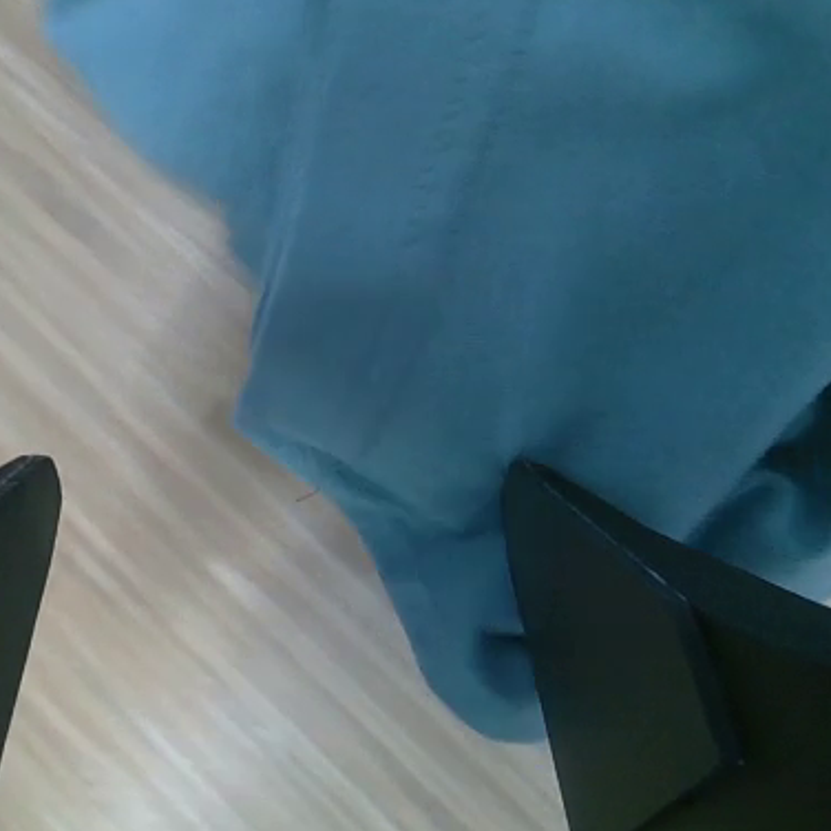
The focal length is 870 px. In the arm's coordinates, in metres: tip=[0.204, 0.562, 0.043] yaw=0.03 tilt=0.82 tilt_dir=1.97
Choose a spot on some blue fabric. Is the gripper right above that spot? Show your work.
Blue fabric: pixel (593, 144)
Spot straight below the gripper: (294, 467)
Error right in the image ≈ 0.050 m
Error up in the image ≈ 0.055 m
Image right, in the arm's axes = (cos(yaw), sin(yaw)) = (cos(0.03), sin(0.03)) = (1.000, 0.030)
Image up, in the arm's axes = (-sin(yaw), cos(yaw)) = (-0.030, 1.000)
Move = error right × image right + error up × image up = 0.050 × (1.000, 0.030) + 0.055 × (-0.030, 1.000) = (0.048, 0.057) m
Goal = tip + move = (0.204, 0.562) + (0.048, 0.057) = (0.252, 0.619) m
Length of the move = √(0.048² + 0.057²) = 0.075 m
Lined up (within 0.02 m)? 0.075 ≥ 0.02, so no
